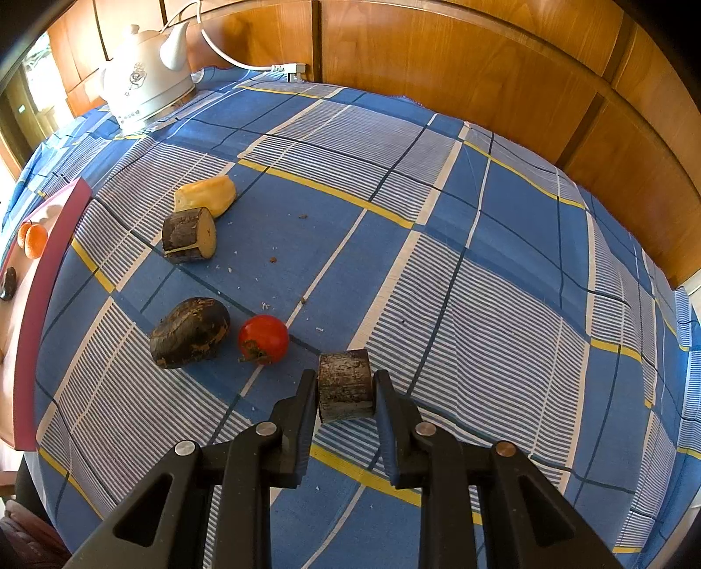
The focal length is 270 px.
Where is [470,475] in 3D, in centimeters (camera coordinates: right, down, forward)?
(3.8, 5.1, 6.3)

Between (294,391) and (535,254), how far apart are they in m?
0.210

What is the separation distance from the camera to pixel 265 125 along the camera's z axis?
233 mm

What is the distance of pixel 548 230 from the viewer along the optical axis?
0.635ft

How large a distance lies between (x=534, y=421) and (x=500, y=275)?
104mm

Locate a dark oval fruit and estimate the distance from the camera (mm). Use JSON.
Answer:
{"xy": [190, 331], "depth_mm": 108}

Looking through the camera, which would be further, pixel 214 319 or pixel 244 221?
pixel 244 221

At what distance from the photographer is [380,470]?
11.7 cm

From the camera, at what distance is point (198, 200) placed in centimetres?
15.5

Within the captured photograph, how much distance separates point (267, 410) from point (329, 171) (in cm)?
18.3

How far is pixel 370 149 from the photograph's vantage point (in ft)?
0.713

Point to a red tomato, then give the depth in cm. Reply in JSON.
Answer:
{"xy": [263, 339], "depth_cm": 12.3}

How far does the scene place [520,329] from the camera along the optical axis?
0.153m

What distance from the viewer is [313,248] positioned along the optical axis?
17.2 centimetres

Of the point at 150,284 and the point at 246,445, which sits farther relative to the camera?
the point at 150,284

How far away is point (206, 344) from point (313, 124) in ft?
0.792

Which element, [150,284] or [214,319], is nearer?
[214,319]

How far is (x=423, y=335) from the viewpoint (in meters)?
0.150

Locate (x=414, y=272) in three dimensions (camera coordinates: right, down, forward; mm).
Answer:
(44, -21, 167)
